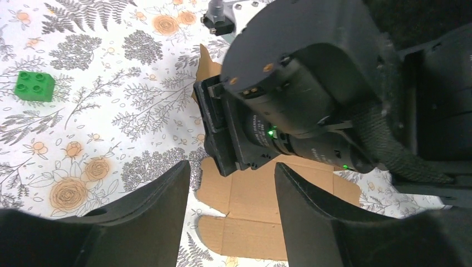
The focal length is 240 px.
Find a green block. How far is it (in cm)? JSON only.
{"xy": [34, 85], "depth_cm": 29.3}
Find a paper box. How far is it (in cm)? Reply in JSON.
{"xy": [250, 208], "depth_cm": 34.2}
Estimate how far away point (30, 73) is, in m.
0.298
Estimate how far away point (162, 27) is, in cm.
38.9
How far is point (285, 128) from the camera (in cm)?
13.3
